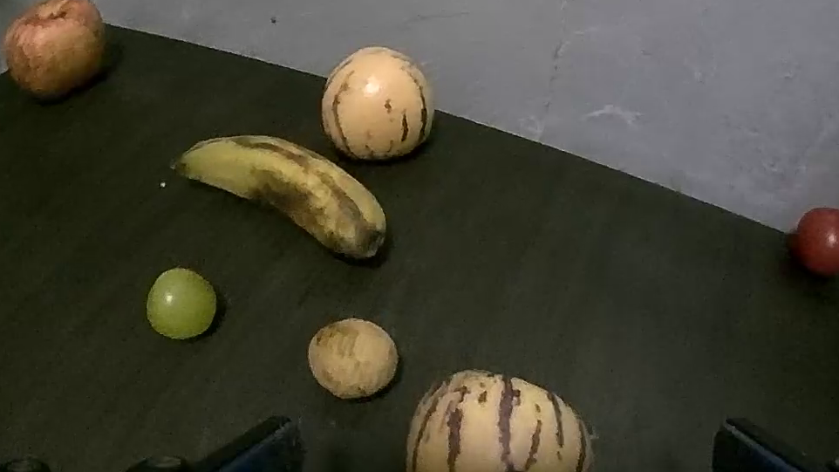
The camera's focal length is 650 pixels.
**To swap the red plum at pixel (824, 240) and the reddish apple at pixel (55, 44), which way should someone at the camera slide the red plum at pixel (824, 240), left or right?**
left

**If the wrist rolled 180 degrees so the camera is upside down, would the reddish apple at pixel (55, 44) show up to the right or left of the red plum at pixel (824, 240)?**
right

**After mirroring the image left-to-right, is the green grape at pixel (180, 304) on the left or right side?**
right

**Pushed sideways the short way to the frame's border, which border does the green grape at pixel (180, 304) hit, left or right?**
left

